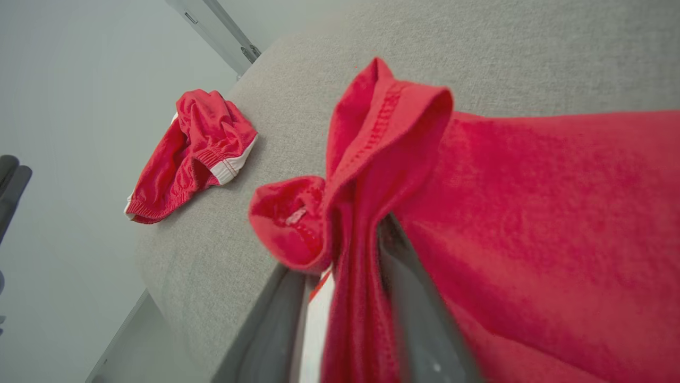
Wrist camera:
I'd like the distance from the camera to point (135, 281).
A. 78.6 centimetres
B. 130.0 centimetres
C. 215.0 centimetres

A

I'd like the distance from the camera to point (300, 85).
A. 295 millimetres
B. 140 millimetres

A

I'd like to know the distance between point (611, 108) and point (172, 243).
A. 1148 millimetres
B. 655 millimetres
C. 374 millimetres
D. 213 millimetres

C

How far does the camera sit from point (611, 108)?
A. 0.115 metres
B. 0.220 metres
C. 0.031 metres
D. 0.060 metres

A

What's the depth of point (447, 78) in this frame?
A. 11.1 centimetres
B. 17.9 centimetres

B

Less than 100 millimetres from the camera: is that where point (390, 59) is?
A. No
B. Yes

A

